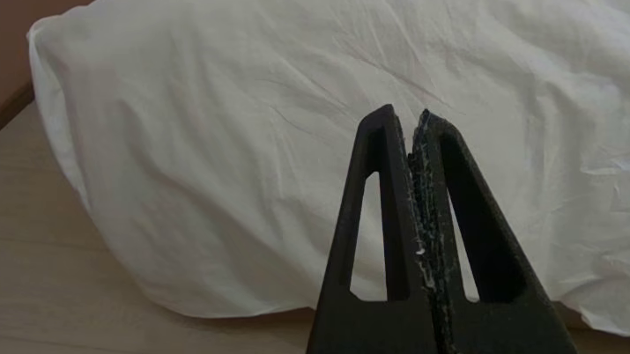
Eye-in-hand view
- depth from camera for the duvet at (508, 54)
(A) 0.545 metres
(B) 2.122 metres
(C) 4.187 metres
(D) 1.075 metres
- (A)
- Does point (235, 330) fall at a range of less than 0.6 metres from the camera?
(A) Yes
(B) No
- (B)
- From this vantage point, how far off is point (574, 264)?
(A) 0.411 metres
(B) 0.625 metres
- (B)
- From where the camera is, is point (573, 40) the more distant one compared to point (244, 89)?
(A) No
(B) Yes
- (A)
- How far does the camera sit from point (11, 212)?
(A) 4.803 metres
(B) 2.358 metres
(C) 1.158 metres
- (C)
